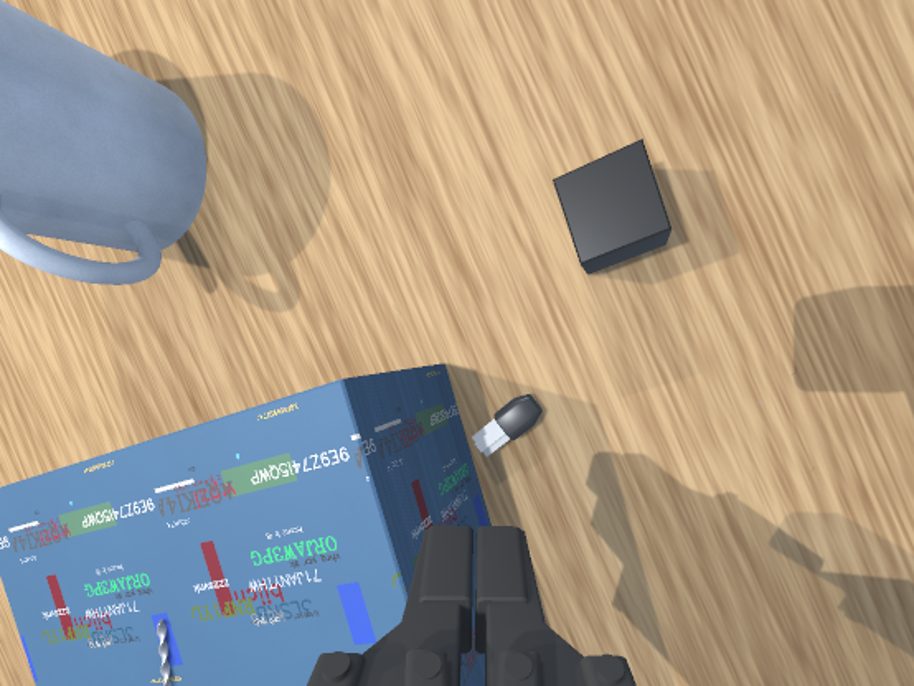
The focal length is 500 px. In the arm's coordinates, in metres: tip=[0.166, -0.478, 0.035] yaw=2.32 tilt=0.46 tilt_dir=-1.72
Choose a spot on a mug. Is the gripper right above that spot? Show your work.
Mug: pixel (66, 147)
Where the gripper would land: (551, 446)
Offset right in the picture ≈ -0.192 m
Offset up in the picture ≈ 0.124 m
Picture right, in the arm's axes = (cos(yaw), sin(yaw)) = (cos(2.32), sin(2.32)) = (-0.681, 0.732)
Picture up, in the arm's axes = (-sin(yaw), cos(yaw)) = (-0.732, -0.681)
Move = offset right × picture right + offset up × picture up = -0.192 × (-0.681, 0.732) + 0.124 × (-0.732, -0.681) = (0.040, -0.225) m
Goal = tip + move = (0.166, -0.478) + (0.040, -0.225) = (0.206, -0.703) m
Length of the move = √(0.040² + (-0.225)²) = 0.229 m
Lined up (within 0.02 m)? 0.229 ≥ 0.02, so no
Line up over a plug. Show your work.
Plug: pixel (508, 424)
Where the gripper would land: (551, 446)
Offset right in the picture ≈ -0.018 m
Offset up in the picture ≈ 0.011 m
Picture right, in the arm's axes = (cos(yaw), sin(yaw)) = (cos(2.32), sin(2.32)) = (-0.681, 0.732)
Picture up, in the arm's axes = (-sin(yaw), cos(yaw)) = (-0.732, -0.681)
Move = offset right × picture right + offset up × picture up = -0.018 × (-0.681, 0.732) + 0.011 × (-0.732, -0.681) = (0.004, -0.021) m
Goal = tip + move = (0.166, -0.478) + (0.004, -0.021) = (0.170, -0.499) m
Length of the move = √(0.004² + (-0.021)²) = 0.021 m
Already lined up (within 0.02 m)? 0.021 ≥ 0.02, so no
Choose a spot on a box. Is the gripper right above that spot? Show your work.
Box: pixel (235, 579)
Where the gripper would land: (551, 446)
Offset right in the picture ≈ -0.098 m
Offset up in the picture ≈ -0.036 m
Picture right, in the arm's axes = (cos(yaw), sin(yaw)) = (cos(2.32), sin(2.32)) = (-0.681, 0.732)
Picture up, in the arm's axes = (-sin(yaw), cos(yaw)) = (-0.732, -0.681)
Move = offset right × picture right + offset up × picture up = -0.098 × (-0.681, 0.732) + (-0.036) × (-0.732, -0.681) = (0.093, -0.047) m
Goal = tip + move = (0.166, -0.478) + (0.093, -0.047) = (0.259, -0.525) m
Length of the move = √(0.093² + (-0.047)²) = 0.104 m
Lined up (within 0.02 m)? 0.104 ≥ 0.02, so no
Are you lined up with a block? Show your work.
Block: pixel (614, 208)
Where the gripper would land: (551, 446)
Offset right in the picture ≈ 0.024 m
Offset up in the picture ≈ 0.096 m
Picture right, in the arm's axes = (cos(yaw), sin(yaw)) = (cos(2.32), sin(2.32)) = (-0.681, 0.732)
Picture up, in the arm's axes = (-sin(yaw), cos(yaw)) = (-0.732, -0.681)
Move = offset right × picture right + offset up × picture up = 0.024 × (-0.681, 0.732) + 0.096 × (-0.732, -0.681) = (-0.087, -0.048) m
Goal = tip + move = (0.166, -0.478) + (-0.087, -0.048) = (0.079, -0.526) m
Length of the move = √((-0.087)² + (-0.048)²) = 0.099 m
Lined up (within 0.02 m)? 0.099 ≥ 0.02, so no
